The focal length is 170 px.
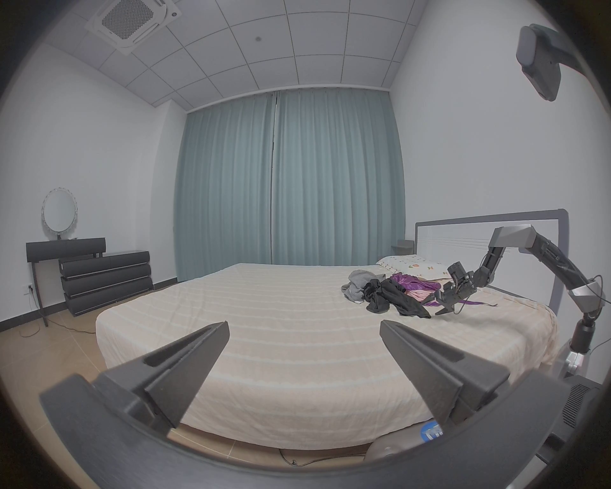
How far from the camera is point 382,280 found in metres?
0.889

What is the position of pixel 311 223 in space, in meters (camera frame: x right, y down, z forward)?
(0.077, -0.250, 1.971)

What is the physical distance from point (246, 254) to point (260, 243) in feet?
0.815

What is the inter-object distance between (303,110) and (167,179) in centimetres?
222.7

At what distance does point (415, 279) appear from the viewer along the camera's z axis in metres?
0.763

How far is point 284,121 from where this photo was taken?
1913mm

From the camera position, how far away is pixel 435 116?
1.019m

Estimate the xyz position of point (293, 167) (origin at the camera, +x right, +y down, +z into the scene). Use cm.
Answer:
(-13.8, -95.4, 194.4)

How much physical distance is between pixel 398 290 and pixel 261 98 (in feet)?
9.527

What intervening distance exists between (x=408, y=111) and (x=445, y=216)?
1.372 metres

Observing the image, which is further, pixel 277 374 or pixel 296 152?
pixel 296 152

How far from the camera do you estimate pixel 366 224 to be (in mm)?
1925

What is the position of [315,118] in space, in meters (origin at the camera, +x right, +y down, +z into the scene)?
(0.141, -1.684, 1.879)

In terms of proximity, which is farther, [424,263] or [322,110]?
[322,110]

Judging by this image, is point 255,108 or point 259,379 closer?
point 259,379

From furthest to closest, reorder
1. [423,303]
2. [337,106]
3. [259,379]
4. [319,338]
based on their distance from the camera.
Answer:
[337,106] → [423,303] → [319,338] → [259,379]

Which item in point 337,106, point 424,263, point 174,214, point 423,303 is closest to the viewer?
point 423,303

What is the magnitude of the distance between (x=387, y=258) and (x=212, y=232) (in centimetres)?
218.8

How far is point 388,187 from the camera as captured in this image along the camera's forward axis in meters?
1.878

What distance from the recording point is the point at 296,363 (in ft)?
1.206

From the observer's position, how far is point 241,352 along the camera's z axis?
1.292 ft

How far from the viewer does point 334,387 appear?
0.943ft

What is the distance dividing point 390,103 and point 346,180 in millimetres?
1469
